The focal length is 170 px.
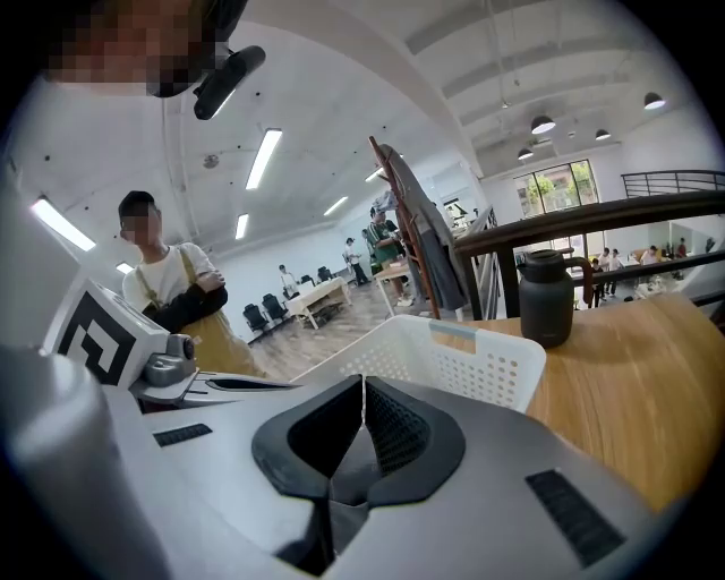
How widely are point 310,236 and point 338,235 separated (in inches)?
37.29

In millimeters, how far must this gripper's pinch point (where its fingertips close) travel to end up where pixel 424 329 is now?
190

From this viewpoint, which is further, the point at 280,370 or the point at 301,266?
the point at 301,266

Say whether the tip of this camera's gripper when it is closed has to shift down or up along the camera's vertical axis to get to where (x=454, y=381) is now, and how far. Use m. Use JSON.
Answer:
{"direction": "down", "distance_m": 0.092}

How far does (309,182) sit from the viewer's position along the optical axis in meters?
4.23

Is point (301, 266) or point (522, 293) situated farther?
point (301, 266)

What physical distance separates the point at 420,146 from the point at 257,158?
4.13m

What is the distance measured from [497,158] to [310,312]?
7.46 meters

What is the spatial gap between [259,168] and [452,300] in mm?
2712

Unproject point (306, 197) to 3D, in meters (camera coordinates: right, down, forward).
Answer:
(-1.841, -3.030, 4.932)

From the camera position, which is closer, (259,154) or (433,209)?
(433,209)

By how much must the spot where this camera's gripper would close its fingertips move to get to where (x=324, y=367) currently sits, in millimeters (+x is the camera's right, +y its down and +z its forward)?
(-56, 69, 153)

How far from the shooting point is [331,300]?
4.17 meters

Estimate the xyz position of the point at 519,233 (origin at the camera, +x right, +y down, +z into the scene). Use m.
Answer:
(0.495, -0.185, 0.417)

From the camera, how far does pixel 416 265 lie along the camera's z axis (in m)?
1.03

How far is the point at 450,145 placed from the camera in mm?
3370

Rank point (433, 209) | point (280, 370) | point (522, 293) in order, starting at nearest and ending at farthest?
point (522, 293) < point (433, 209) < point (280, 370)

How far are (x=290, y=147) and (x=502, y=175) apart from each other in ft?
21.09

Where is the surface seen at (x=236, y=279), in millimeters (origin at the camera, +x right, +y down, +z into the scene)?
(-3635, -363, 4208)

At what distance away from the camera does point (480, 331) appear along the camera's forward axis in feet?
0.59

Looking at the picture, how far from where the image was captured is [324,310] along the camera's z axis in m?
3.93

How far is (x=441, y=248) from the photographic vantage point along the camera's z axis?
2.913 feet

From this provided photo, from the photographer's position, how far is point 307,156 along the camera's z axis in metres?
3.13

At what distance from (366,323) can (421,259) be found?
2.01 meters

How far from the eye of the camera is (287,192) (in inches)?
161.28

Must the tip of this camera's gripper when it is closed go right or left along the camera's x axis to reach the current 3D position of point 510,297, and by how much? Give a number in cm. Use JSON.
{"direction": "right", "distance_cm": 53.9}

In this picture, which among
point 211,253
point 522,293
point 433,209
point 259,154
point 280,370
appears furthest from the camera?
point 211,253
